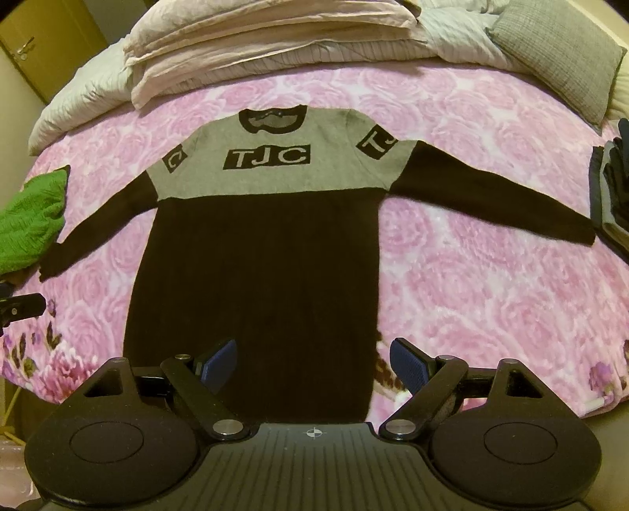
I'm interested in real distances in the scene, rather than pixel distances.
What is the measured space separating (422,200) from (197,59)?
0.61m

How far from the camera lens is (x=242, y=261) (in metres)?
0.38

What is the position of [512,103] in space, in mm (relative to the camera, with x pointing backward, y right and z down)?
(-464, 443, -387)

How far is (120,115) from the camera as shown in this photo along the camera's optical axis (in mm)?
640

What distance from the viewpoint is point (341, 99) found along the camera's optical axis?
504 millimetres

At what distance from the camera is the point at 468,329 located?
0.34 m

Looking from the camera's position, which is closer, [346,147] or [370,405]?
[370,405]

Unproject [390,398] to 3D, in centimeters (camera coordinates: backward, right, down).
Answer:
(-30.4, 8.3, 14.2)

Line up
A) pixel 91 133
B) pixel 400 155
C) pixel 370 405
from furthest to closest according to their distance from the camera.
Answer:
pixel 91 133
pixel 400 155
pixel 370 405

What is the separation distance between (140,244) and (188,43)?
1.663ft

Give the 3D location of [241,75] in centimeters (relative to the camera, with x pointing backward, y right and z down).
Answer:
(-57.6, -18.6, -48.6)

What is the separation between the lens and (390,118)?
1.541ft

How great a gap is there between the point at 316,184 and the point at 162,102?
56.6 centimetres

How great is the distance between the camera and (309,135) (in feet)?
1.52

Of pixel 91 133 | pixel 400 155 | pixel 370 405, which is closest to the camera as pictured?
pixel 370 405

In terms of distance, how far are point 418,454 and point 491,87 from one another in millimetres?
758

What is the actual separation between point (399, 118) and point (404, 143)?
0.08 meters

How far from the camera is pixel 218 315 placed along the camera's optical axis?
354 millimetres

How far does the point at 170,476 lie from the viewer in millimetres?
40

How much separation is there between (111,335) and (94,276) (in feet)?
0.42

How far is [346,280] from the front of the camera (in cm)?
35.9

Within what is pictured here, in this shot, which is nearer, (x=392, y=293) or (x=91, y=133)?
(x=392, y=293)

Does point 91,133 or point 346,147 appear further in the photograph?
point 91,133
